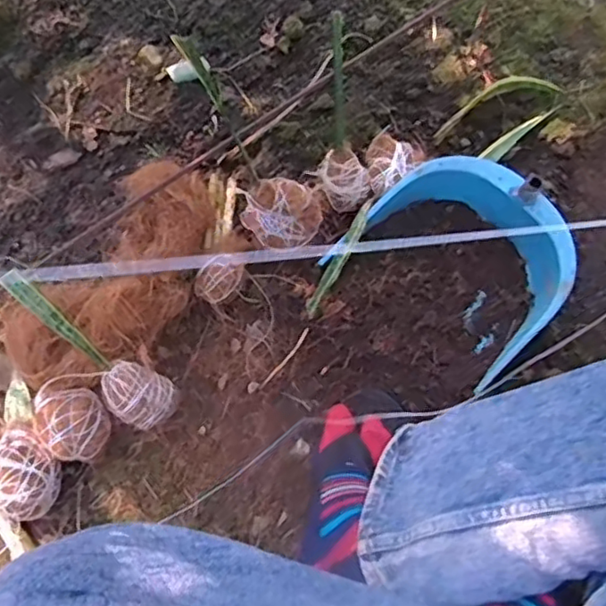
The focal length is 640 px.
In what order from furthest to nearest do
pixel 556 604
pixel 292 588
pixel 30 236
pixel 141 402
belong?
pixel 30 236
pixel 141 402
pixel 556 604
pixel 292 588

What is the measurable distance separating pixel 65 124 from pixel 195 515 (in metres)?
0.54

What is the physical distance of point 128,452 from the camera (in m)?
0.70

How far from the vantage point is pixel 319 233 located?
0.80 m

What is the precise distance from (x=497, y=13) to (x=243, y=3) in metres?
0.39

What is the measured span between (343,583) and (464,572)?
10.1cm

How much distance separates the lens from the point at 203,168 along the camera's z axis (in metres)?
0.85

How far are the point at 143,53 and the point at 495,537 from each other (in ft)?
2.49

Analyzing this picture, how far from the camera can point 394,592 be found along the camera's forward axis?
1.767 ft

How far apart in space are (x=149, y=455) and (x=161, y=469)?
0.066 ft

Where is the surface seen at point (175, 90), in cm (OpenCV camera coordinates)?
(-17.8, -29.6, 87.5)

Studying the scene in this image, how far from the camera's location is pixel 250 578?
496 mm

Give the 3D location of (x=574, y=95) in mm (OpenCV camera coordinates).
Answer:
(402, -309, 943)

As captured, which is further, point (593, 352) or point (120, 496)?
point (593, 352)

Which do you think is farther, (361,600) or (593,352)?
(593,352)

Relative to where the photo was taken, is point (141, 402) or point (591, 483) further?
point (141, 402)

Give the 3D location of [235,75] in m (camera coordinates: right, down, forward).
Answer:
(-0.097, -0.325, 0.897)

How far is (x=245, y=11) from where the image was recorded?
0.93 meters

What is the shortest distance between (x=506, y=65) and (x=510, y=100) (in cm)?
6.8

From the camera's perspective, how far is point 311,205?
2.481 ft

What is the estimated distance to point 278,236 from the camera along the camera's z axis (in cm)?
75.8

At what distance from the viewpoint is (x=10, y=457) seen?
24.62 inches

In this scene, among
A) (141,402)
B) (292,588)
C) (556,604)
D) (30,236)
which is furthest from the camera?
(30,236)
